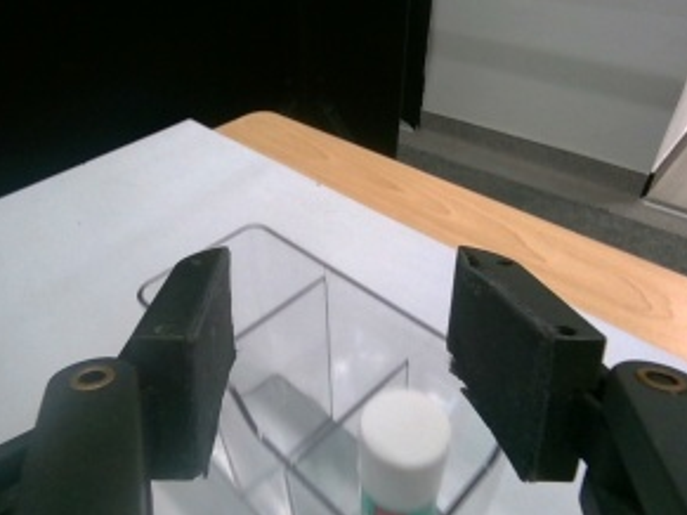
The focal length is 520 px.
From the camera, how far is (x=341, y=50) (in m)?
1.311

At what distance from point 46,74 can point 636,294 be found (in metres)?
0.896

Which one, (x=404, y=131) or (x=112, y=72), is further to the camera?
(x=404, y=131)

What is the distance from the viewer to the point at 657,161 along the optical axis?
57.88 inches

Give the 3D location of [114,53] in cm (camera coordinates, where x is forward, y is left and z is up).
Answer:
(91.0, 42.3, 37.8)

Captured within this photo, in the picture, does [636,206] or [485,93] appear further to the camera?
[485,93]

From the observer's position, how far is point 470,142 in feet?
5.929

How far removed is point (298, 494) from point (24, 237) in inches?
13.43

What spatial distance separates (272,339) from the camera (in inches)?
9.47

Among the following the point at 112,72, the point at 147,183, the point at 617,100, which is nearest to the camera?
the point at 147,183

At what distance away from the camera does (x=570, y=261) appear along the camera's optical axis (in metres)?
0.377

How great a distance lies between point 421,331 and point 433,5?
67.48 inches

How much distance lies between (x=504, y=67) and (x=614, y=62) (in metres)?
0.309

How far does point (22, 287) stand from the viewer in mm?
337

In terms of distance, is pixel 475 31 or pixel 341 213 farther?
pixel 475 31

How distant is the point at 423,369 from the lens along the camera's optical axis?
19.3 centimetres

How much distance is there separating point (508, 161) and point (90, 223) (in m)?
1.531

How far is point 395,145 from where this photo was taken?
1.406 metres

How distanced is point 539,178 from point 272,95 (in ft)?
2.812

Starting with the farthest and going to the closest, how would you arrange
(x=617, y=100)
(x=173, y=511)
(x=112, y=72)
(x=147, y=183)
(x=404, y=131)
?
1. (x=404, y=131)
2. (x=617, y=100)
3. (x=112, y=72)
4. (x=147, y=183)
5. (x=173, y=511)

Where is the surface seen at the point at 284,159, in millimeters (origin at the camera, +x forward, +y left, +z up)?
(509, 60, 98)

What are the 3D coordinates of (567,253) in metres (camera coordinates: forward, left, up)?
(0.383, -0.160, 0.003)

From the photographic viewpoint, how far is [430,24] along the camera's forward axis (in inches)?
66.66
